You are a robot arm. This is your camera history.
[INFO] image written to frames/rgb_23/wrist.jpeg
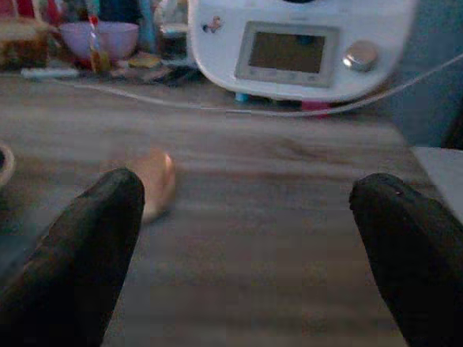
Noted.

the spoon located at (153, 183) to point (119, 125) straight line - 134 millimeters
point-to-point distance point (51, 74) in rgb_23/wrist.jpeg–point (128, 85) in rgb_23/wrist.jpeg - 119 millimeters
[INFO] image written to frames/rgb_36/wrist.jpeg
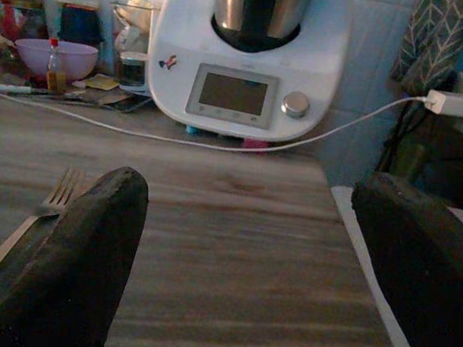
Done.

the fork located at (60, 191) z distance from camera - 263 millimeters
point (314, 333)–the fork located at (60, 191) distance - 220 millimeters
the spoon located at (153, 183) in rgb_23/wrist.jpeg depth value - 222 millimeters
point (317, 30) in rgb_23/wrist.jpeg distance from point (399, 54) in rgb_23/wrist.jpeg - 94 millimeters
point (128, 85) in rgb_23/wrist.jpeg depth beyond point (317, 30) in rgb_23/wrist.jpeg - 68 millimeters
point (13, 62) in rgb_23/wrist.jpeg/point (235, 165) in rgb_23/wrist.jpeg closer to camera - point (235, 165) in rgb_23/wrist.jpeg
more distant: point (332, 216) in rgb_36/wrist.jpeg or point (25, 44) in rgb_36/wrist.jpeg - point (25, 44) in rgb_36/wrist.jpeg
